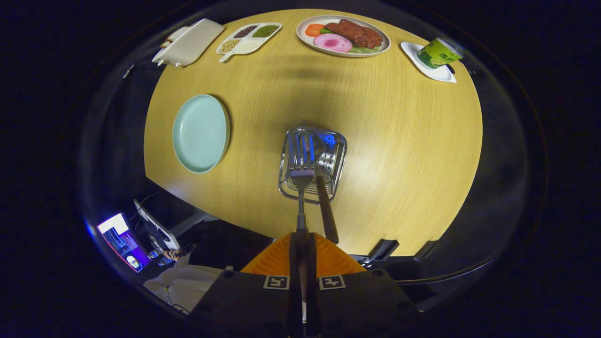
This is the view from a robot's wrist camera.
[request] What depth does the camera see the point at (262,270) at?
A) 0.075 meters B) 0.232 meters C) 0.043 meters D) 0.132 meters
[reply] A
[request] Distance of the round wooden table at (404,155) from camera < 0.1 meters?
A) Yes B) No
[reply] B
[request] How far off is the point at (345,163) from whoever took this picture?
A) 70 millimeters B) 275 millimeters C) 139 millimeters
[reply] B
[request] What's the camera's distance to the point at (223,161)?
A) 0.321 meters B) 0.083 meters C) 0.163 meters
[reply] A
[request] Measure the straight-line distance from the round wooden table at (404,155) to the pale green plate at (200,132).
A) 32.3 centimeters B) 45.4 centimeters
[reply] B
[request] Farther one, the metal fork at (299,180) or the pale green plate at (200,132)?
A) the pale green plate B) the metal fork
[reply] A
